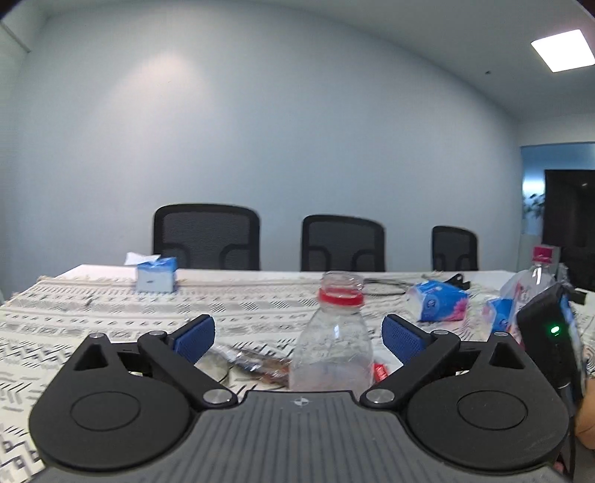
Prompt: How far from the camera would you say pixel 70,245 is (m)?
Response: roughly 1.35 metres

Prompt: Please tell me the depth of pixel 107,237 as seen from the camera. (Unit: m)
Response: roughly 1.44 metres

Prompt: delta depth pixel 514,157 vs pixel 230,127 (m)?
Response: roughly 0.97 metres

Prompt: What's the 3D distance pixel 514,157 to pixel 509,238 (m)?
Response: roughly 1.07 metres

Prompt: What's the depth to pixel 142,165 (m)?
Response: roughly 1.47 metres

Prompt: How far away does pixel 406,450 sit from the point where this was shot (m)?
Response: roughly 0.04 metres

